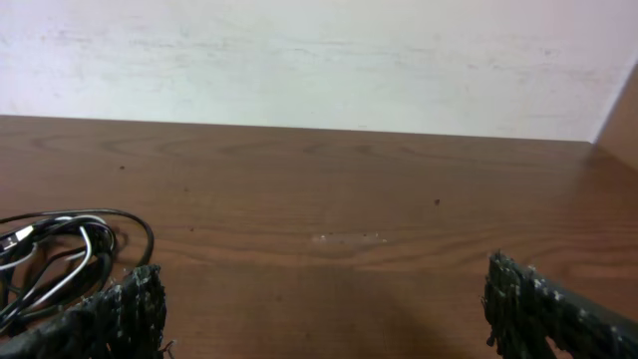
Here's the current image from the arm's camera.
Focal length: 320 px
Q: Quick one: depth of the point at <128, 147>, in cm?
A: 51.2 cm
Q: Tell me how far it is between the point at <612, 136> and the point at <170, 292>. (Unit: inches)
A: 29.4 in
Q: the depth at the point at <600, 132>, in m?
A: 0.599 m
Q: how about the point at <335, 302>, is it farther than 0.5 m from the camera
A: no
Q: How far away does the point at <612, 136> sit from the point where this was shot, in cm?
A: 57.8 cm
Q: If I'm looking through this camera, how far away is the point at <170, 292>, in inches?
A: 11.3 in
